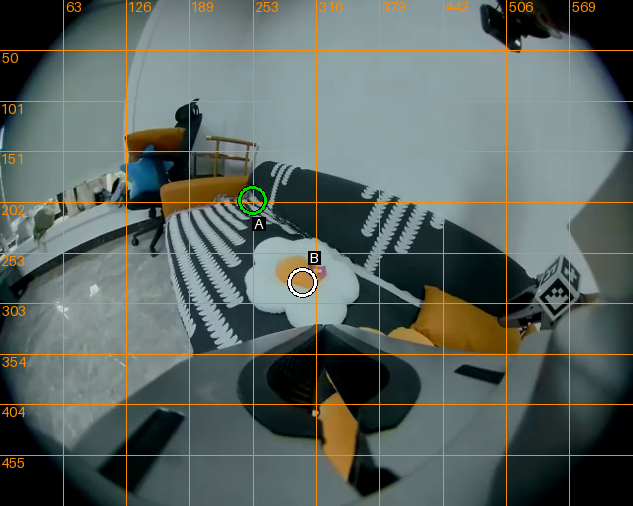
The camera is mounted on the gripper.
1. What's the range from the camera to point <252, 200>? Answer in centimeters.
89.6
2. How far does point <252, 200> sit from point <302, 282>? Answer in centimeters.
79.4
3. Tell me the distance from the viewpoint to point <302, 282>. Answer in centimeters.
34.3
